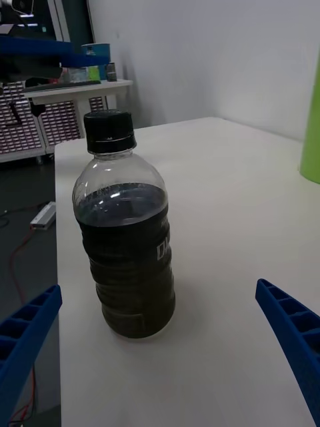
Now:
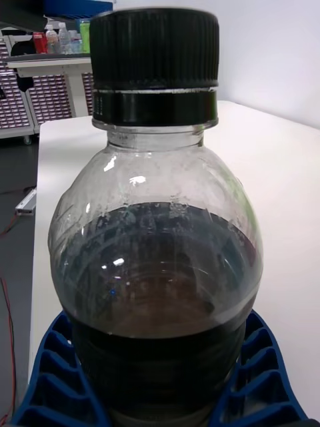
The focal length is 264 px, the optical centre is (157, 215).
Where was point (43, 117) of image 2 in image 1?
[53, 138]
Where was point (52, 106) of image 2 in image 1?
[62, 128]
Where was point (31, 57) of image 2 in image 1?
[44, 87]
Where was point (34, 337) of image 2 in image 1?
[60, 282]
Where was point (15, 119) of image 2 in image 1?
[28, 141]
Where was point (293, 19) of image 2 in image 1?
[261, 50]
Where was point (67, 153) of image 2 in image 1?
[77, 167]
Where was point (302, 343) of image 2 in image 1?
[233, 279]
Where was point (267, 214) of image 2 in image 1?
[229, 205]
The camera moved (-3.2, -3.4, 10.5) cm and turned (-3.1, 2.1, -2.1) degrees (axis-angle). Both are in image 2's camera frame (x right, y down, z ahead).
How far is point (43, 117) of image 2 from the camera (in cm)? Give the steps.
In image 1: (53, 138)
Lens distortion: small
With the camera's turn undone = (53, 138) rotated by (3.1, -2.1, 2.1) degrees = (43, 117)
Disparity in x = 43 − 43 = 0 px, too small to triangulate
Estimated depth ≈ 296.3 cm
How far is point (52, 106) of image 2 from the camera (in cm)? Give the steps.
In image 1: (62, 128)
Lens distortion: small
With the camera's turn undone = (62, 128) rotated by (3.1, -2.1, 2.1) degrees = (53, 107)
Disparity in x = 53 − 52 = 1 px, too small to triangulate
Estimated depth ≈ 293.7 cm
